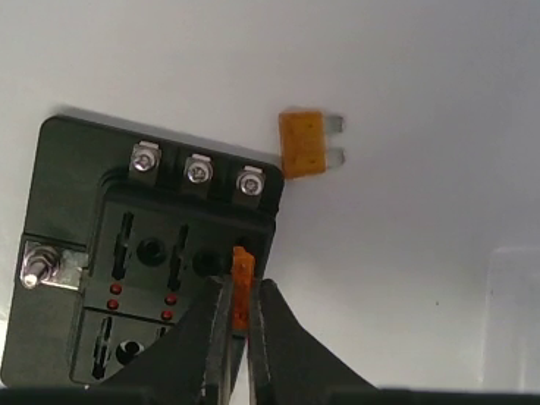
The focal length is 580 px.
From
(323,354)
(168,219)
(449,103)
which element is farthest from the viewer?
(449,103)

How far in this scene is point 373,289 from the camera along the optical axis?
183mm

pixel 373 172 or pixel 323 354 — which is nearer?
pixel 323 354

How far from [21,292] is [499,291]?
0.149 m

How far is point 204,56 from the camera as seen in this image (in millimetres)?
163

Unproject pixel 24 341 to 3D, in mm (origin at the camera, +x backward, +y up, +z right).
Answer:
(-169, -42, -74)

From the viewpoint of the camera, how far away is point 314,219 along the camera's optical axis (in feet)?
0.577

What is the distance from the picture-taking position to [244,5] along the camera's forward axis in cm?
16.1

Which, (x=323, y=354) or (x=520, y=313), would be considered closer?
(x=323, y=354)

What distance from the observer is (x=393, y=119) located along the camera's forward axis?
17.2 centimetres

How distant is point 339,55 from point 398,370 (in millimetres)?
103

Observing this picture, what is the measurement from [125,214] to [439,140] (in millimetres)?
94

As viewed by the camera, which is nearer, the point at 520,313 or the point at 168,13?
the point at 168,13

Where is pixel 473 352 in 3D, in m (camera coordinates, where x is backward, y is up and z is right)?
(-0.191, -0.050, 0.067)

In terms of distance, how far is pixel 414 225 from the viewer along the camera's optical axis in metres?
0.179

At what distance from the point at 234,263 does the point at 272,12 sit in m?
0.071

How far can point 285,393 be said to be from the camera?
74mm

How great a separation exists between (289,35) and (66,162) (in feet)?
0.236

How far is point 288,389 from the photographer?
7.6cm

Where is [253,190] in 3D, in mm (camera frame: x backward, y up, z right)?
(-165, 3, -5)

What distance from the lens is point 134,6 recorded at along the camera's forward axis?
158mm

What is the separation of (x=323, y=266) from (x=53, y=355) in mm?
87

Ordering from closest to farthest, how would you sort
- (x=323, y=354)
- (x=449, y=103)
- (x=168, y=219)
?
(x=323, y=354)
(x=168, y=219)
(x=449, y=103)
